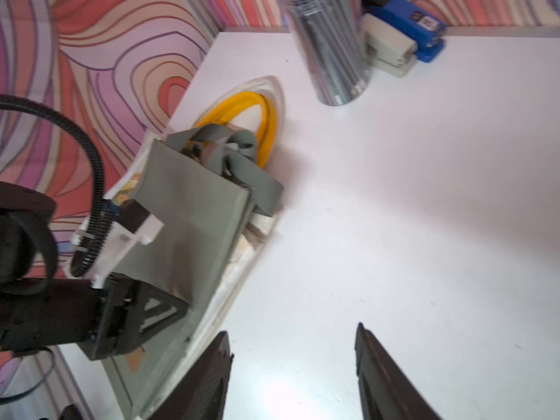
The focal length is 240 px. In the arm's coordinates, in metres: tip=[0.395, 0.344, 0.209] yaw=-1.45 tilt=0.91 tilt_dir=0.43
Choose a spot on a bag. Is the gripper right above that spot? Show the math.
Bag: pixel (197, 218)
Where the gripper would land: (360, 324)
Error right in the picture: about -0.208 m
Error up in the picture: about 0.126 m
Picture right, in the arm's axes = (cos(yaw), sin(yaw)) = (cos(-1.45), sin(-1.45)) = (0.121, -0.993)
Picture up, in the arm's axes = (-sin(yaw), cos(yaw)) = (0.993, 0.121)
Move = error right * picture right + error up * picture up = -0.208 * (0.121, -0.993) + 0.126 * (0.993, 0.121) = (0.100, 0.222) m
New position = tip + move = (0.395, 0.344) + (0.100, 0.222) = (0.495, 0.566) m
Length of the move = sqrt(0.100^2 + 0.222^2) = 0.243 m
Lined up (within 0.02 m)? 0.243 >= 0.02, so no
